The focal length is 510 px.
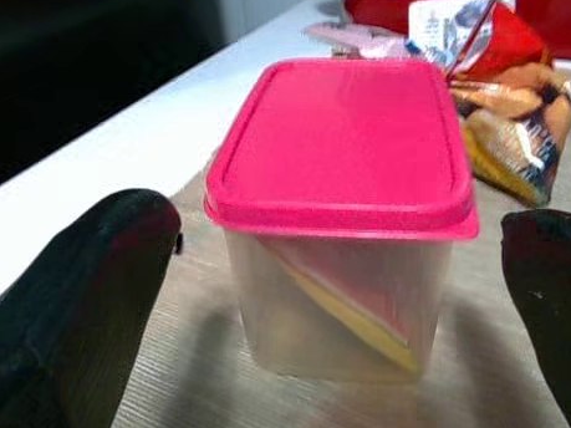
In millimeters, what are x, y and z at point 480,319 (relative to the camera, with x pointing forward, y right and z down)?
(159, 61, 33)

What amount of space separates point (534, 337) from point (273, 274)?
5.9 centimetres

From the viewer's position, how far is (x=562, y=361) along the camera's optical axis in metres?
0.083

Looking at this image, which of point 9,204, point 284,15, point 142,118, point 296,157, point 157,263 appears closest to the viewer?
point 157,263

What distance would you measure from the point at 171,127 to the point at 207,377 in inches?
7.49

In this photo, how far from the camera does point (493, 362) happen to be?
0.146 meters

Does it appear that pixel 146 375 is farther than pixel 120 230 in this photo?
Yes

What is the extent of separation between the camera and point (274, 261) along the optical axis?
12.2 cm

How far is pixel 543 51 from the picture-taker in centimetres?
22.1

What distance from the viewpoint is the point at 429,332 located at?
0.141 metres

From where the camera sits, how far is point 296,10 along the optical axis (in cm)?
50.0

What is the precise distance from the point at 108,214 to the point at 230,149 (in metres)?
0.054

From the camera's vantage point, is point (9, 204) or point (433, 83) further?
point (9, 204)

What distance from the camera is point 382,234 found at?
10.8cm

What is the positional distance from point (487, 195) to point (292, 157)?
118 millimetres

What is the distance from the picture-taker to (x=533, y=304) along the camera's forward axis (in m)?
0.092

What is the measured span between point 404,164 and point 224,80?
0.885 ft

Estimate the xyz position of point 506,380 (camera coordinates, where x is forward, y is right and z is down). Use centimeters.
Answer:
(14.1, 6.1, 4.6)

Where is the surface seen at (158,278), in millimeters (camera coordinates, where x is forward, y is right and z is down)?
(98, -24, 12)

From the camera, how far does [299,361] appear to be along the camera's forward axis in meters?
0.145

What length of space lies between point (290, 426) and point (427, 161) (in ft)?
0.252

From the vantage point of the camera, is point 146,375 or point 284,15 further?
point 284,15

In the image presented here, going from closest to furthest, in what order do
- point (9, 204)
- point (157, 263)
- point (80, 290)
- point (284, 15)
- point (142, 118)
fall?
point (80, 290), point (157, 263), point (9, 204), point (142, 118), point (284, 15)
